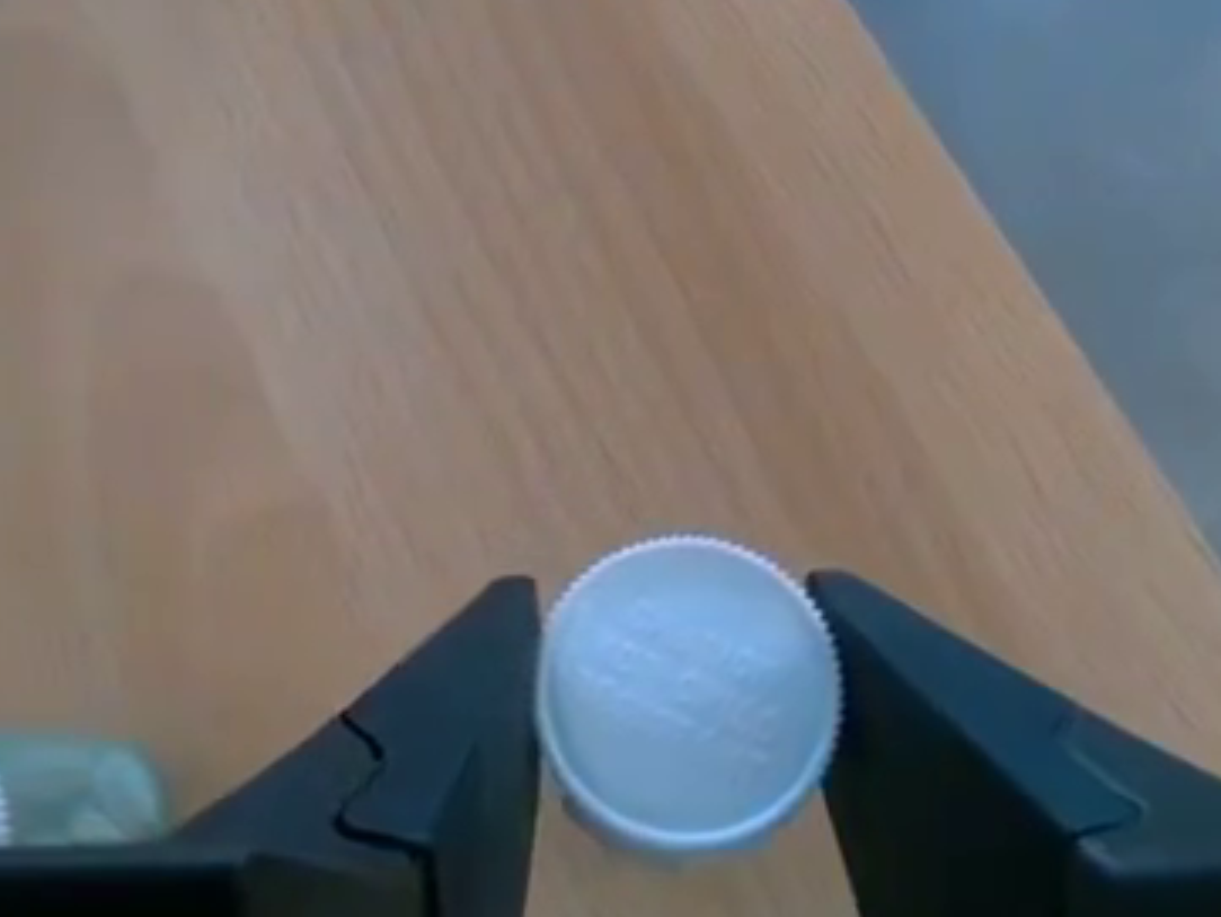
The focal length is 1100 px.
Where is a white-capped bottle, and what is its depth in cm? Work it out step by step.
Pixel: (688, 695)
Edge pixels: (689, 536), (689, 851)
Size in the image = 851 - 536 = 315 px
True size ≈ 2.6 cm
Distance from the camera = focal length · true size / size in the image = 1100 · 2.6 / 315 = 9.1 cm
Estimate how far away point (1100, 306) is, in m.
1.235
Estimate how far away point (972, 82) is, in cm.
129.9
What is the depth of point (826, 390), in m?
0.168
